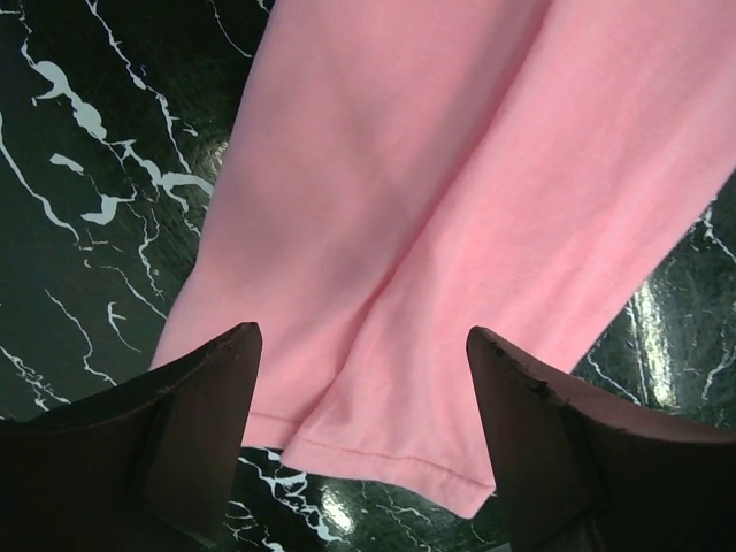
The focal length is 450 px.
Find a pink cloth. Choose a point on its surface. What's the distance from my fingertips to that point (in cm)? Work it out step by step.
Where the fingertips would meet: at (363, 338), depth ≈ 14.9 cm
Pink cloth: at (445, 167), depth ≈ 18.0 cm
Forward = object depth - fingertip depth = 18.0 - 14.9 = 3.1 cm
Right of the fingertips ≈ 3.2 cm
Down from the fingertips ≈ -6.5 cm
Total distance = √(forward² + right² + down²) = √(3.1² + 3.2² + (-6.5)²) = 7.9 cm
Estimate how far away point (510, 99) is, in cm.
16.2
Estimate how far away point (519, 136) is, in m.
0.169
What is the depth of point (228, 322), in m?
0.204
